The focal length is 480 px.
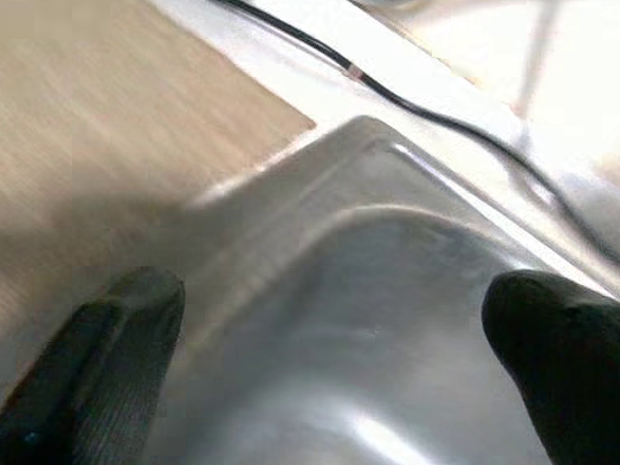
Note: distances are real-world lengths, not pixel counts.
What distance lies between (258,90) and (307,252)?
0.105m

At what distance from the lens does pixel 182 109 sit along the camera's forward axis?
0.626 ft

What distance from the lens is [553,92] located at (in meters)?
0.321

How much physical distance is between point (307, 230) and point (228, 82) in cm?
9.8

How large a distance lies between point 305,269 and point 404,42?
0.224m

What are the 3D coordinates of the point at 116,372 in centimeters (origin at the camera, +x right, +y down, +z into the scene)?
(-2.8, 2.0, 6.7)

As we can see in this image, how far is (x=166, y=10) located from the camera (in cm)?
25.8

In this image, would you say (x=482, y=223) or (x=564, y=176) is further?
(x=564, y=176)

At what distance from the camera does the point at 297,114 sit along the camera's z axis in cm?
24.0

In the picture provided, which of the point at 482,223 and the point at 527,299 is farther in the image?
the point at 482,223

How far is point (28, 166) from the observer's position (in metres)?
0.130

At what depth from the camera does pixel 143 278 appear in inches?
3.40

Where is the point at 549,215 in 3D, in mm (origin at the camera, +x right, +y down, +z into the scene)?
(157, -11, 316)

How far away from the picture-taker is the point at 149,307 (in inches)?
3.06

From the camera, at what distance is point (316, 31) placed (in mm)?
330

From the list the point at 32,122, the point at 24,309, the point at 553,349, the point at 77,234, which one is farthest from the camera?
the point at 32,122

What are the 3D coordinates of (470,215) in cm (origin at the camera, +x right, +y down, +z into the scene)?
(8.6, -0.9, 25.9)

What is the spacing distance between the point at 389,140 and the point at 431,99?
3.43 inches

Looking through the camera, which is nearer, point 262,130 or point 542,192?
point 262,130

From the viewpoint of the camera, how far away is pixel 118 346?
0.067 meters

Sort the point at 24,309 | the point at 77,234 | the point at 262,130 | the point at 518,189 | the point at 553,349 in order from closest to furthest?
1. the point at 553,349
2. the point at 24,309
3. the point at 77,234
4. the point at 262,130
5. the point at 518,189

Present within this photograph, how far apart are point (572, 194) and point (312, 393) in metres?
0.219
